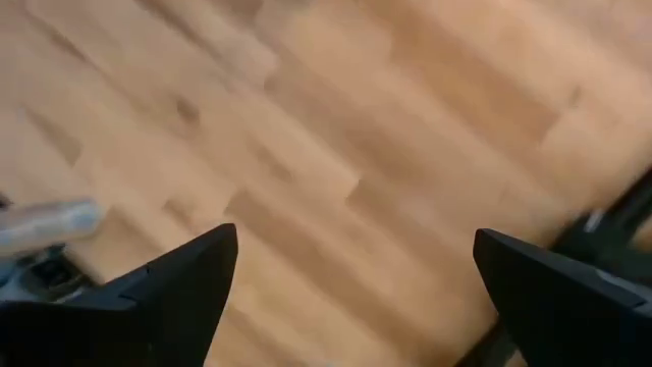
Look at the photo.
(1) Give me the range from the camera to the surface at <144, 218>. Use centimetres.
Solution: About 40.3 cm
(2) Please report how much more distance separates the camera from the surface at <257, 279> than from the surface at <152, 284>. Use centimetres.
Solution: About 32.4 cm
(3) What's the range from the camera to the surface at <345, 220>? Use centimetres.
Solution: About 35.8 cm
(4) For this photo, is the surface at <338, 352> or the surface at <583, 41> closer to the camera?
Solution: The surface at <583, 41>
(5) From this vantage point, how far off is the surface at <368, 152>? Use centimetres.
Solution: About 34.5 cm
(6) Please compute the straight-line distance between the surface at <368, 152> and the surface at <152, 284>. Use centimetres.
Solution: About 29.6 cm
